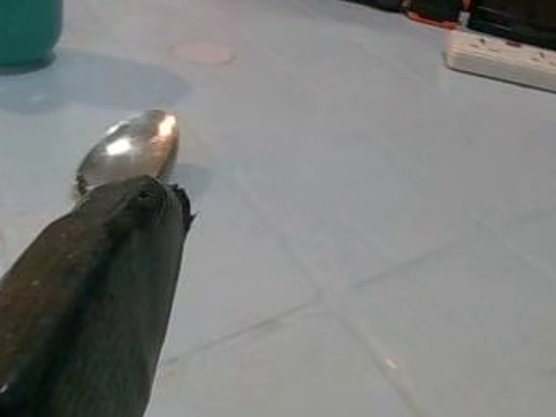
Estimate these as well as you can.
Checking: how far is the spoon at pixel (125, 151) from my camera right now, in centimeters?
30.1 cm.
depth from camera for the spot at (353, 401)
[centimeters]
21.8 cm.
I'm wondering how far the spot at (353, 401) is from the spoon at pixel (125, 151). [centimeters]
15.4 cm.
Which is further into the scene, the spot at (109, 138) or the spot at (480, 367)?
The spot at (109, 138).
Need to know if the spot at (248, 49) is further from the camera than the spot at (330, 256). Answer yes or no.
Yes.
